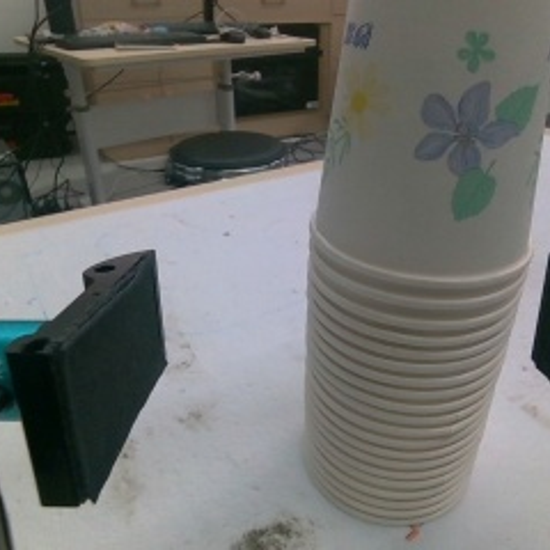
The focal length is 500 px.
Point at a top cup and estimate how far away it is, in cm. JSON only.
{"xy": [445, 63], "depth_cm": 11.7}
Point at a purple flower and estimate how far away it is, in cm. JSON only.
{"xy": [461, 129], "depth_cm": 12.2}
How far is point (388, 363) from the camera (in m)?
0.151
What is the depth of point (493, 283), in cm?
14.0
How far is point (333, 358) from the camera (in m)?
0.163
